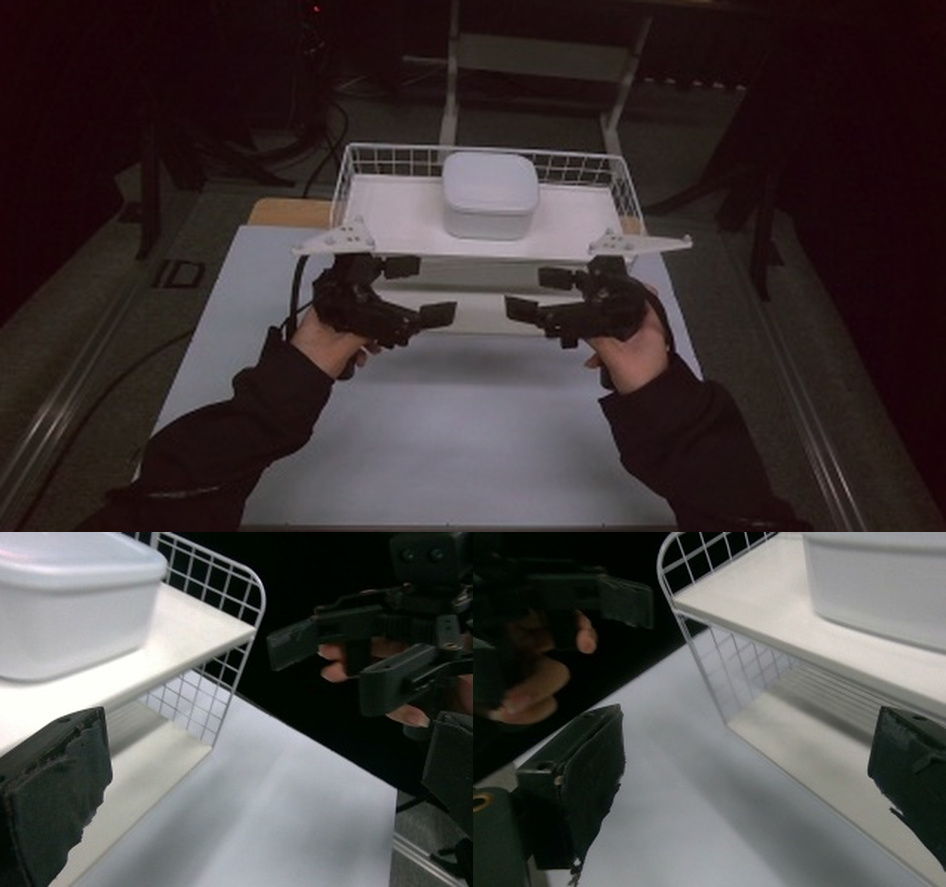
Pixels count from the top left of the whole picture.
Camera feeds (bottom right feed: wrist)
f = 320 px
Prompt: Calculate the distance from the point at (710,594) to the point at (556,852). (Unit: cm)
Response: roughly 26.6 centimeters

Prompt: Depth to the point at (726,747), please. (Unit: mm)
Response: roughly 424 millimeters

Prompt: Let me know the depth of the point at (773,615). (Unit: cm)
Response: roughly 23.9 centimeters

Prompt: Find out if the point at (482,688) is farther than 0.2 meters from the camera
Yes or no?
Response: no

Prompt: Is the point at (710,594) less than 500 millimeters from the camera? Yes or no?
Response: yes

